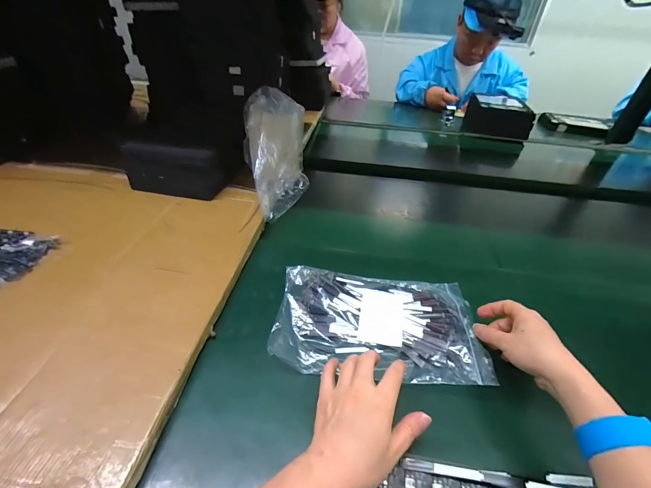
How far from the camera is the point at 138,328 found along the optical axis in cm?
31.3

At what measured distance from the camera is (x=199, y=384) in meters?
0.301

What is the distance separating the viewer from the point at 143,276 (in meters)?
0.369

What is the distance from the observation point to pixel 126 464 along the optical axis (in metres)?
0.232

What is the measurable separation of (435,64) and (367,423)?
145.0cm

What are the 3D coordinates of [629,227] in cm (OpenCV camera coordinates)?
(128.5, -7.0, 128.8)

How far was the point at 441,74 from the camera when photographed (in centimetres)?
128.2

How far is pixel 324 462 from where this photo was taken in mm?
213

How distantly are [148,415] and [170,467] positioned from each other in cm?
4.5

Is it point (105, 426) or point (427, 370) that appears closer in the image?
point (105, 426)

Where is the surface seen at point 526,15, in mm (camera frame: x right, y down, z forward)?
(1254, -1423, 1898)

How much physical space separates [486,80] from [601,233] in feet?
2.811

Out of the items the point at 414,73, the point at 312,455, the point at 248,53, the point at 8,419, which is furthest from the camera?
the point at 414,73

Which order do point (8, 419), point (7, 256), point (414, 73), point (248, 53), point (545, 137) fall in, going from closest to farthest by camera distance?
point (8, 419) → point (7, 256) → point (248, 53) → point (545, 137) → point (414, 73)

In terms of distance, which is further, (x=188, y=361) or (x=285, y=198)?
(x=285, y=198)

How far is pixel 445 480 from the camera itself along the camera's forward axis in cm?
25.0

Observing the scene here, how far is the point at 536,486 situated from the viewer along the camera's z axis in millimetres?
245

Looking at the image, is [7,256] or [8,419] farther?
[7,256]

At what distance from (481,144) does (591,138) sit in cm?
32.1

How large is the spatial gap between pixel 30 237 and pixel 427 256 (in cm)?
159.8

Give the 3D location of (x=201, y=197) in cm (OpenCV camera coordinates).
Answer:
(-22.4, -8.4, 54.8)

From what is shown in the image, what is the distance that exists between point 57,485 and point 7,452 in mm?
53

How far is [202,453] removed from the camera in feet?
0.837
